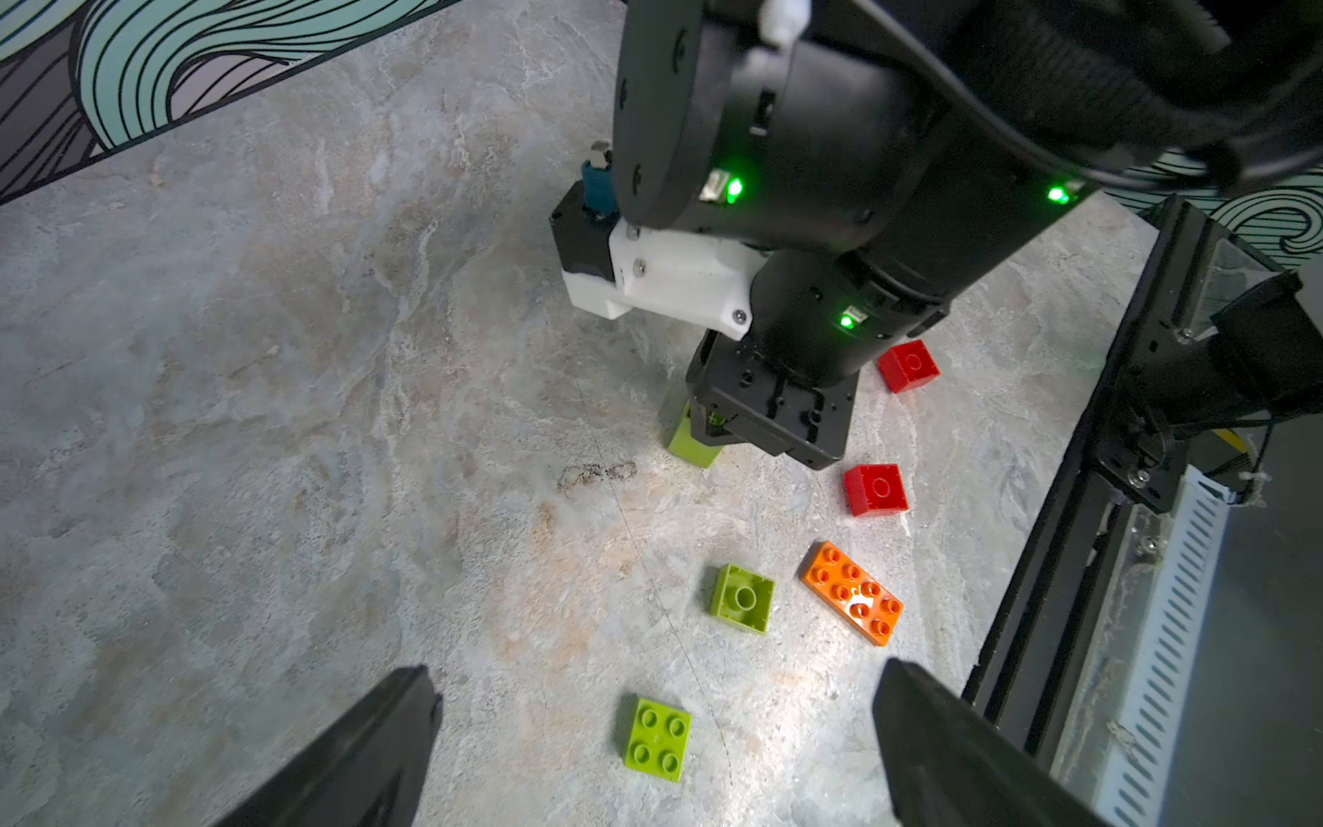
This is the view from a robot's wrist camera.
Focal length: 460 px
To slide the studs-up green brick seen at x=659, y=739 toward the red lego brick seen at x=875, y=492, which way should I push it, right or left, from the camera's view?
right
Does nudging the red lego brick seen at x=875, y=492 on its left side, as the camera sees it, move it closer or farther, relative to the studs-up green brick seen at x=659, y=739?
farther
